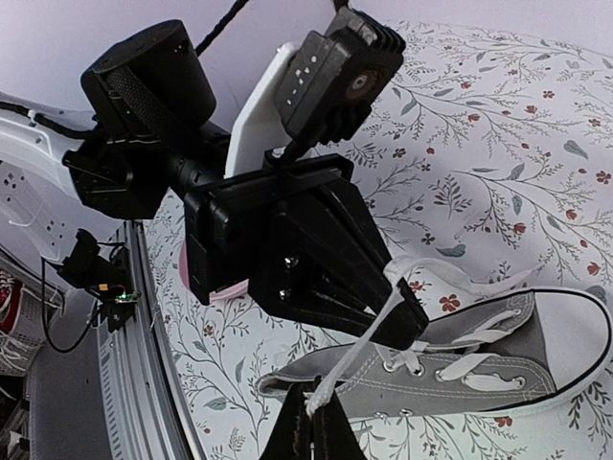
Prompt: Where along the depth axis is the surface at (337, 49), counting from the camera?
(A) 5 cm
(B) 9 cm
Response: B

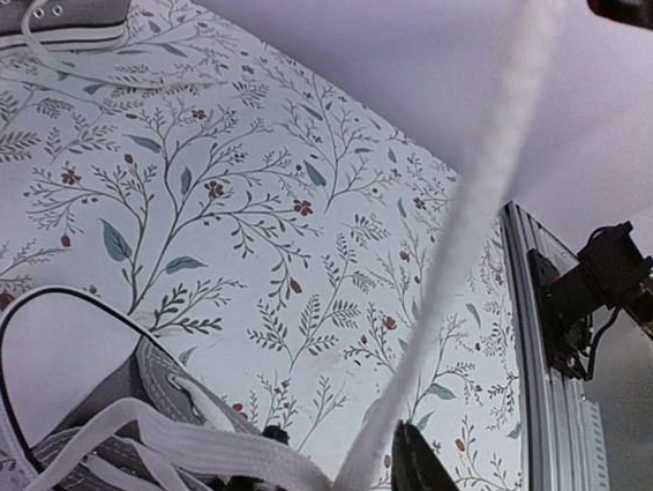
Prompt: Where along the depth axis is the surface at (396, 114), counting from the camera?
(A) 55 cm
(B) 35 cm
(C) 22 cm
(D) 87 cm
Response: A

